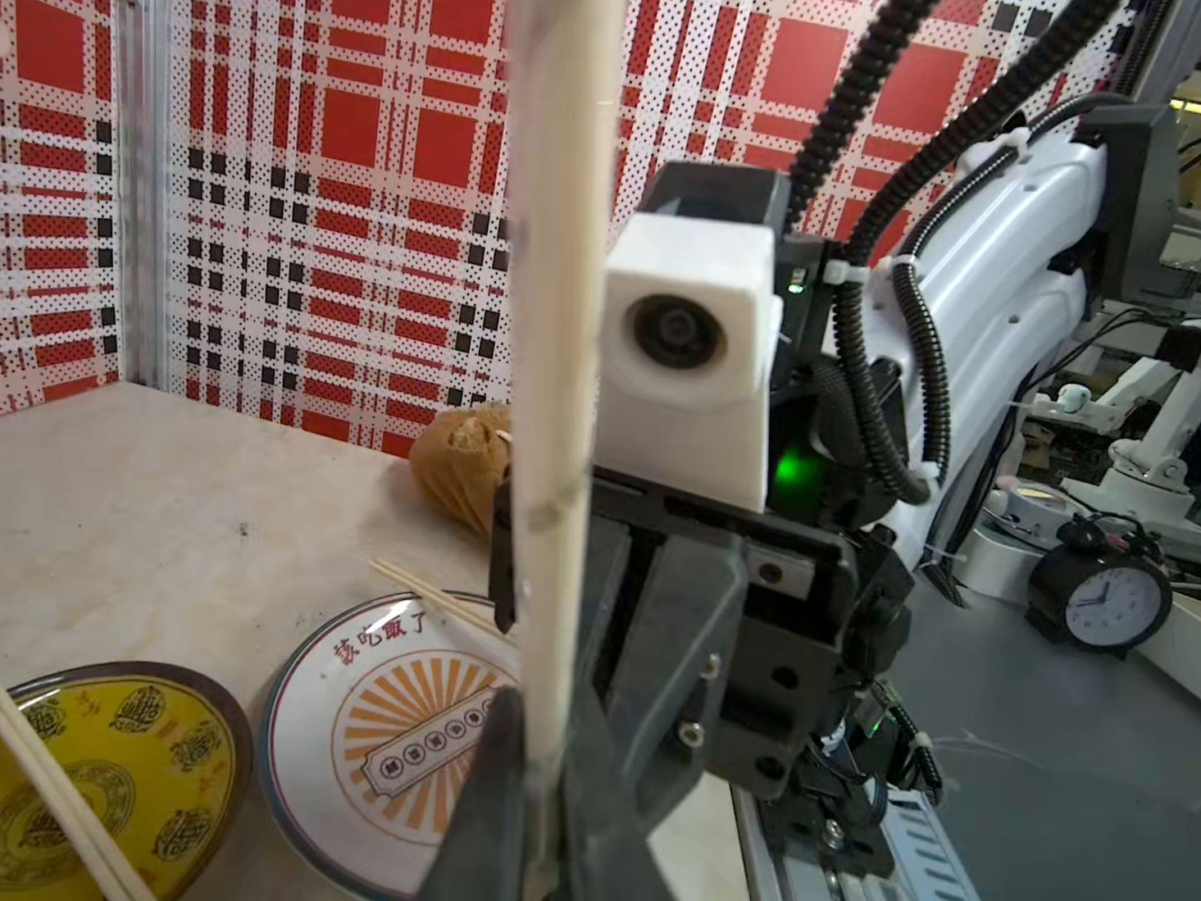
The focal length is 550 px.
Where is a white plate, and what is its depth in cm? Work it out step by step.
Pixel: (379, 701)
Endpoints: (309, 862), (431, 610)
Size in pixels = √((431 - 309)² + (862 - 610)²) = 280 px
Real size ≈ 16.4 cm
Depth = focal length × real size / size in pixels = 550 × 16.4 / 280 = 32.2 cm
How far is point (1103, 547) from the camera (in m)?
0.555
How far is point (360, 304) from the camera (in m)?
0.694
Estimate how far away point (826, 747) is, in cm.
35.3
